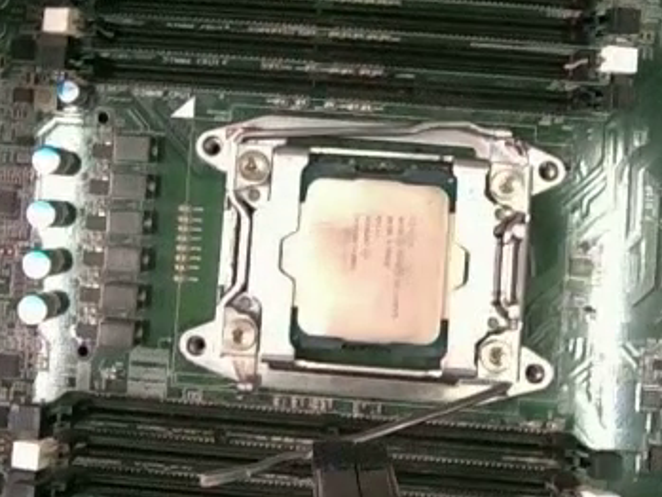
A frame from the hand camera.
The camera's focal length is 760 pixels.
Would you say the cpu @ 368,262 lies more than 30 centimetres from where the camera is? Answer yes or no. No
Give the depth of the spot at 423,145 relative to the camera. Tell me briefly. 20.8 centimetres or so.
the depth at the spot at 638,147? Tell me briefly. Maybe 21.1 centimetres.
Looking at this photo, what's the depth of the spot at 228,416? Tell me briefly. 21.0 centimetres or so.
